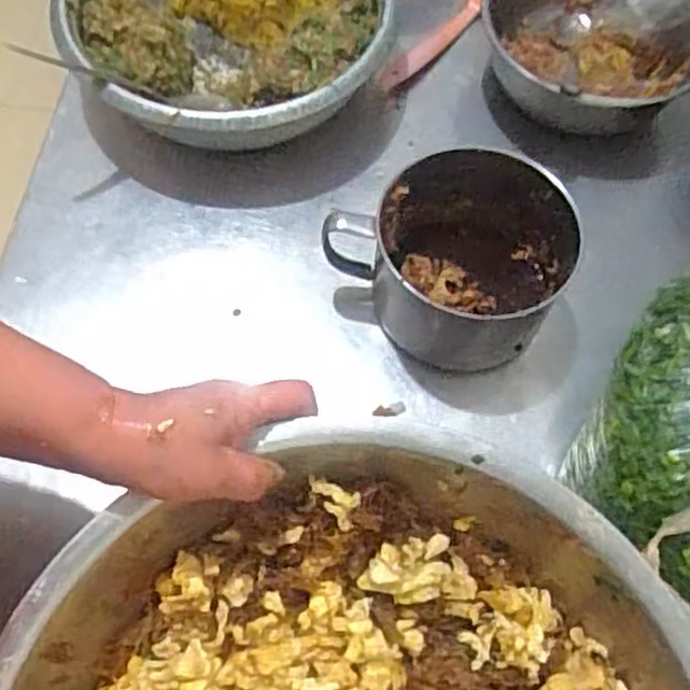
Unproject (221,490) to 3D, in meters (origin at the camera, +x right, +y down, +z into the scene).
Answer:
(-0.065, 0.077, 0.380)

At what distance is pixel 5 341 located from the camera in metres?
0.347

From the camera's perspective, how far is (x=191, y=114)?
22.17 inches

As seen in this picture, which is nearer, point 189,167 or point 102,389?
point 102,389

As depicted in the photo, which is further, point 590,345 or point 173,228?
point 590,345

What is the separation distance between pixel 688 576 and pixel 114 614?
333 mm

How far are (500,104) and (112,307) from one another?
15.29 inches

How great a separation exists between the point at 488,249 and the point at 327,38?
0.758 feet

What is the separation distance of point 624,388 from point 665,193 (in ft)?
0.877

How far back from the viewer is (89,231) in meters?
0.616

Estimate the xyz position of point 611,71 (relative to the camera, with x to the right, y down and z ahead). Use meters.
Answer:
(0.233, -0.238, 0.626)

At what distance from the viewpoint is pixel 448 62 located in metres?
0.701

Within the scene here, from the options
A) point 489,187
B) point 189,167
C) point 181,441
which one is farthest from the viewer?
point 189,167

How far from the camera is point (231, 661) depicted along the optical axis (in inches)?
16.36

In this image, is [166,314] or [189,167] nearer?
[166,314]

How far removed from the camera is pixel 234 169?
678mm

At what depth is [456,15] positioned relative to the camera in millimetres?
722

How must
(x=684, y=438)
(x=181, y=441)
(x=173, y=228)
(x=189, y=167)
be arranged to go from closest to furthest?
(x=181, y=441) < (x=684, y=438) < (x=173, y=228) < (x=189, y=167)

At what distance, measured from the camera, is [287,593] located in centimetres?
43.9

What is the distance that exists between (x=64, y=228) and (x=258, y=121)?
0.643 ft

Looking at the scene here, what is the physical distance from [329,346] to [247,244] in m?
0.116

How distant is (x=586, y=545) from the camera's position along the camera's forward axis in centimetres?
39.0

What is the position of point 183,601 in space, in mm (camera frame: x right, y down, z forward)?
(-97, 154, 432)
